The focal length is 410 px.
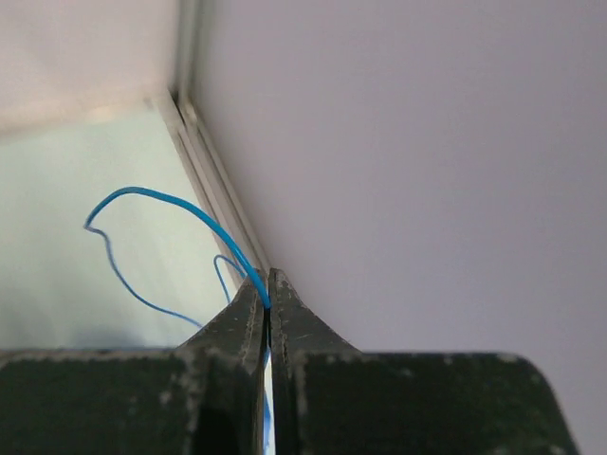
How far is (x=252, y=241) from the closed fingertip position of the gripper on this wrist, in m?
0.400

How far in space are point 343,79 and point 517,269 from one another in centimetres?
17.6

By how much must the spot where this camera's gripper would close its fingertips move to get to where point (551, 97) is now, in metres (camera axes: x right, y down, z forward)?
(0.126, -0.077, 0.046)

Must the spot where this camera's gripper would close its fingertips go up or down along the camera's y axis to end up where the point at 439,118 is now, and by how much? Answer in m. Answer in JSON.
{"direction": "up", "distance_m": 0.082}

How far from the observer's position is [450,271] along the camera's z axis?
284 millimetres

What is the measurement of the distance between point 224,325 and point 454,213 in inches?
8.24

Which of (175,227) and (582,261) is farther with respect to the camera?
(175,227)

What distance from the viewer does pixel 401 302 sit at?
339 mm

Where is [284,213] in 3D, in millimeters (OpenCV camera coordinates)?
(-23, -16, 464)

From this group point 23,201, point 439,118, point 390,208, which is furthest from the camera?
point 23,201

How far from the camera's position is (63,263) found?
44.8 cm

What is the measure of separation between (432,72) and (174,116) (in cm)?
42.5

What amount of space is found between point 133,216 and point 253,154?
0.171 metres

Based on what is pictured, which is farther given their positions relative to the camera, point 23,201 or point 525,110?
point 23,201

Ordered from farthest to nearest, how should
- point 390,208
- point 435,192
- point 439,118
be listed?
point 390,208 > point 435,192 > point 439,118

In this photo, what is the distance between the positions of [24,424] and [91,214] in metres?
0.501

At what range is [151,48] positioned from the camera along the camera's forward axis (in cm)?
49.5

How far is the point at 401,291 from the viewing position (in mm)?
334

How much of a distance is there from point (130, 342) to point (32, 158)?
26.0cm

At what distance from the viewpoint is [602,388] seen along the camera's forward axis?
0.222 m

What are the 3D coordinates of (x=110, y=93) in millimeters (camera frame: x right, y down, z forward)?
(-258, -180, 523)

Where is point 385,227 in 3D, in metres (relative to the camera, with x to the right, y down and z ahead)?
(0.063, 0.000, 0.325)

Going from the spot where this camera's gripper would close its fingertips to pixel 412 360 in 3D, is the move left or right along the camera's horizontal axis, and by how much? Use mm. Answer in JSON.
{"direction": "right", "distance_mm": 22}

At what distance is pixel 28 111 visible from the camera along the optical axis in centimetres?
48.0

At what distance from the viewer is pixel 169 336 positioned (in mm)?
458

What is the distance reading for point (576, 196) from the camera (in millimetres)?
201
